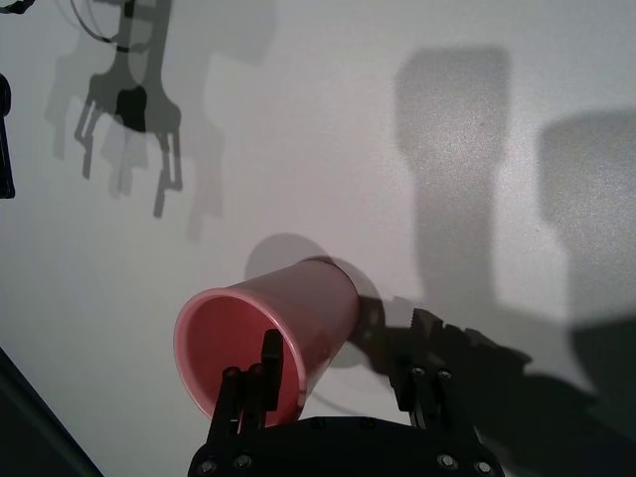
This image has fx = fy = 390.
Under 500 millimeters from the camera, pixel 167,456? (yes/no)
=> Yes
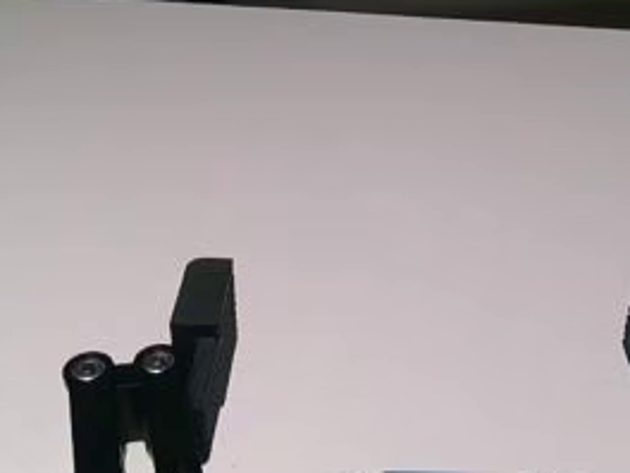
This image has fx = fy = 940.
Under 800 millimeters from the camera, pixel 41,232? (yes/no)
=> Yes
